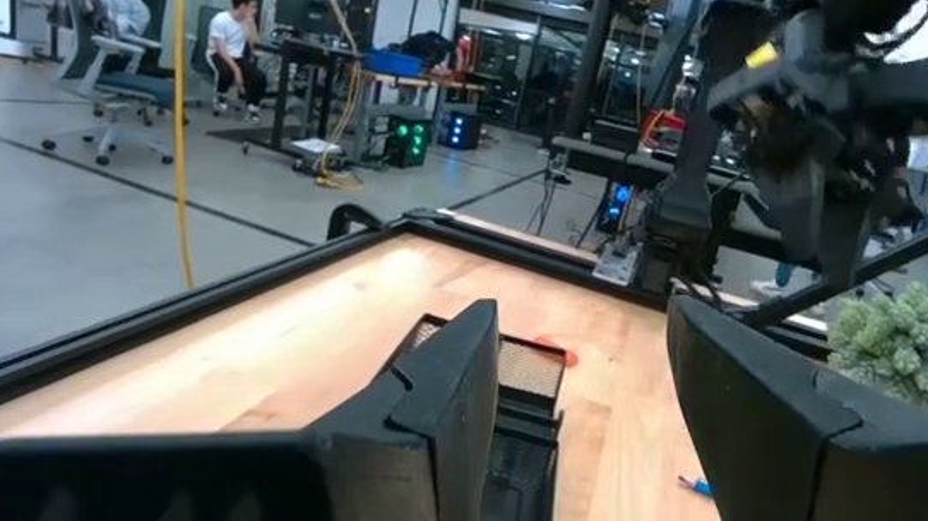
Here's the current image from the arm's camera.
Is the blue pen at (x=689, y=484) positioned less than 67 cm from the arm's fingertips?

Yes

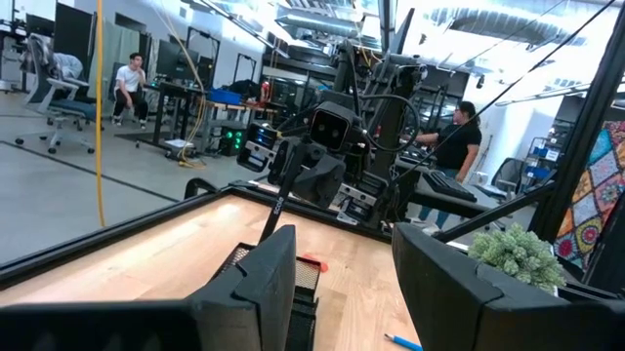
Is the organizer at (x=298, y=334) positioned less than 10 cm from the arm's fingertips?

No

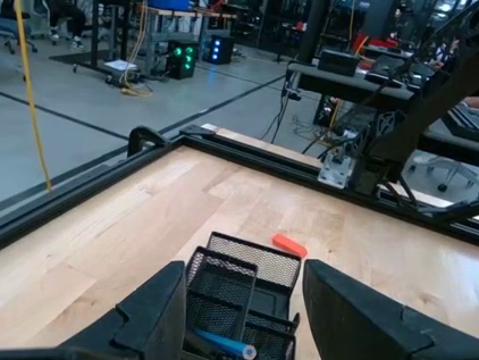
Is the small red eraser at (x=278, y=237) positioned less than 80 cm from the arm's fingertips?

Yes

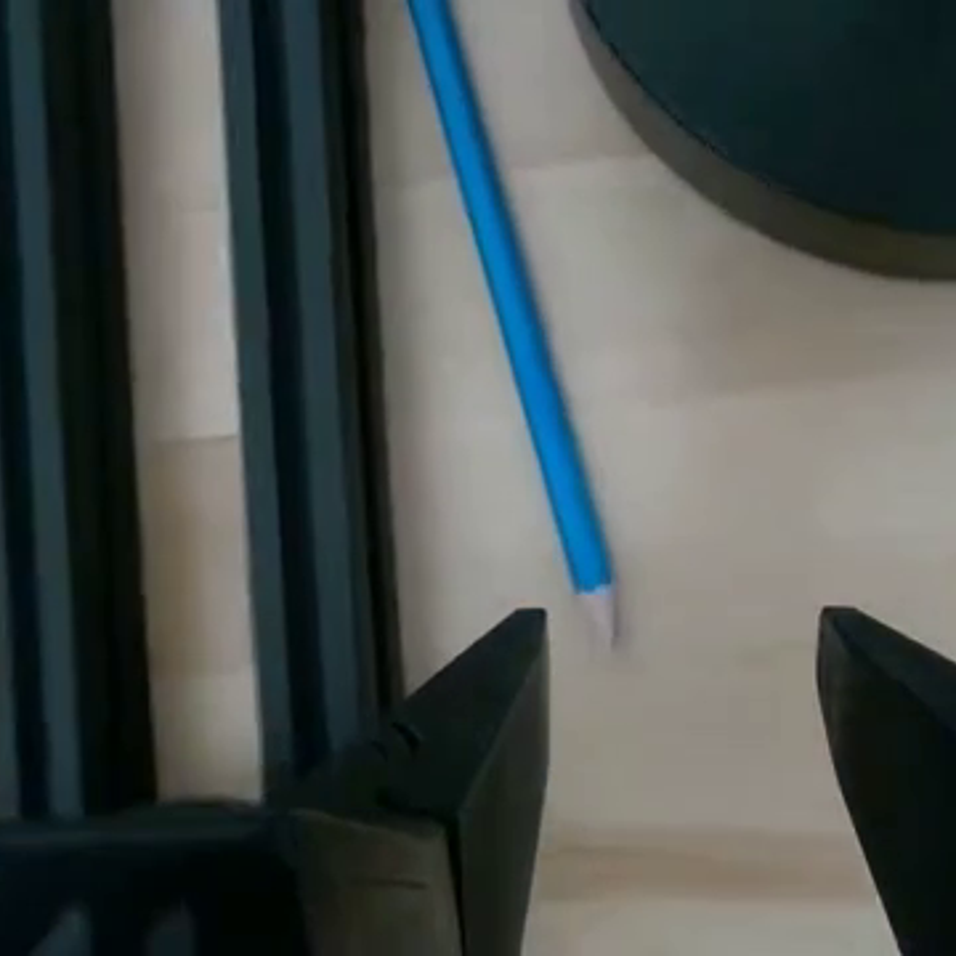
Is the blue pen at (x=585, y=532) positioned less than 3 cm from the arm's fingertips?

No

